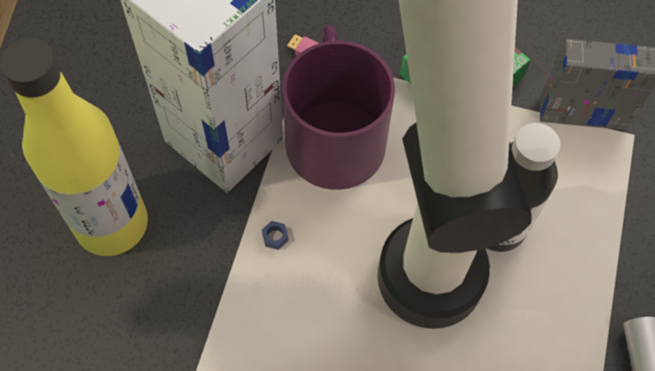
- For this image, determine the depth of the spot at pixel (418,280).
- 633 mm
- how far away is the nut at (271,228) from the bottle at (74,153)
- 191 mm
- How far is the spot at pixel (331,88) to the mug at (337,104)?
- 23 mm
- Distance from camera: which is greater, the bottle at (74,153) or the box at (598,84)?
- The box
